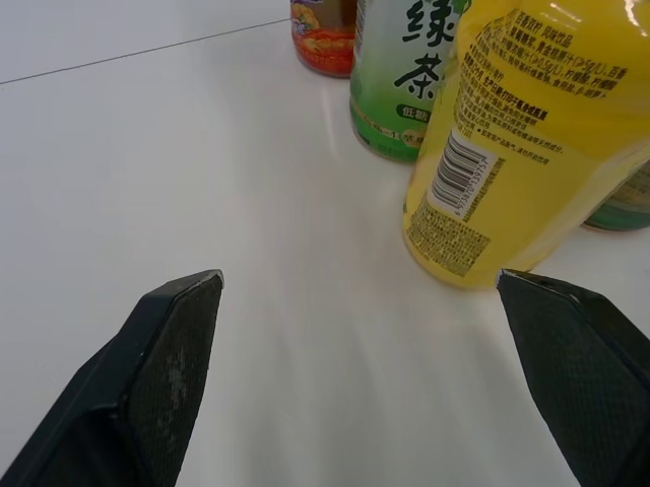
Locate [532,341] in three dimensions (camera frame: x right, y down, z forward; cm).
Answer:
(4.4, 2.1, 8.5)

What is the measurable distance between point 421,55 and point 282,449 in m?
0.149

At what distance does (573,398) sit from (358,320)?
0.092 metres

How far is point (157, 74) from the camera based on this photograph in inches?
9.40

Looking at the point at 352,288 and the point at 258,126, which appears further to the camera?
the point at 258,126

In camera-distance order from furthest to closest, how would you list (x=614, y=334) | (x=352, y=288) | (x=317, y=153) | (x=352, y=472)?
(x=317, y=153) → (x=352, y=288) → (x=352, y=472) → (x=614, y=334)

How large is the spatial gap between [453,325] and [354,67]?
4.85 inches

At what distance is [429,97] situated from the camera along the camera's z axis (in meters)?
0.163

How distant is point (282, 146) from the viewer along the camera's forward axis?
0.209 metres

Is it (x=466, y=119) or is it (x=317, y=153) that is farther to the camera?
(x=317, y=153)

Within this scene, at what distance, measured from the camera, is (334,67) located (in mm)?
227

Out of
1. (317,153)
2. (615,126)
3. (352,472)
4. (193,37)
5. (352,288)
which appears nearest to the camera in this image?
(615,126)

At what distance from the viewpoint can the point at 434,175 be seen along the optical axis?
0.439 feet

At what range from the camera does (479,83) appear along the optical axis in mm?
98

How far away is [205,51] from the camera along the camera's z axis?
0.249 m

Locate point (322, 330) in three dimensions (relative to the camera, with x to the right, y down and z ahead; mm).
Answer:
(-2, 34, 156)

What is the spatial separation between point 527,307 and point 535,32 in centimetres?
5.8

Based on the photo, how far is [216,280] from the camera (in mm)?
100

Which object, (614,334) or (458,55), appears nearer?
(614,334)

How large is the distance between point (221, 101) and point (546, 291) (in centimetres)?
20.1

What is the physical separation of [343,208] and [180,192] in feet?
0.261

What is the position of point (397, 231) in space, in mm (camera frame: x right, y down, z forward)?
(32, -5, 181)

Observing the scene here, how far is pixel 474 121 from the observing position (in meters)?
0.105
